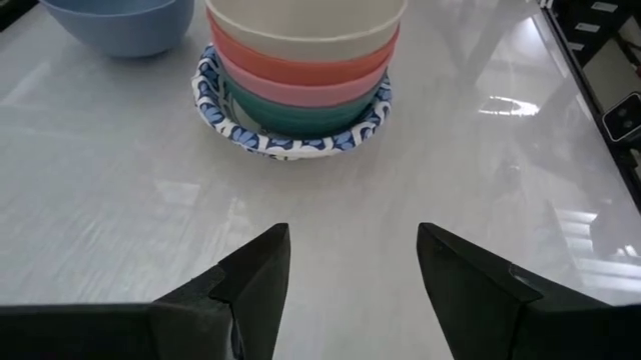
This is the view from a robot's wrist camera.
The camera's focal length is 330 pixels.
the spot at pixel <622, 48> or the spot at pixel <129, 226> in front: The spot at pixel <129, 226>.
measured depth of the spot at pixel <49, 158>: 11.2 in.
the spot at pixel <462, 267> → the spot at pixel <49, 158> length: 13.7 in.
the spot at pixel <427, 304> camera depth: 9.7 in.
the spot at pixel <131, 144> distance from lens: 12.0 in.
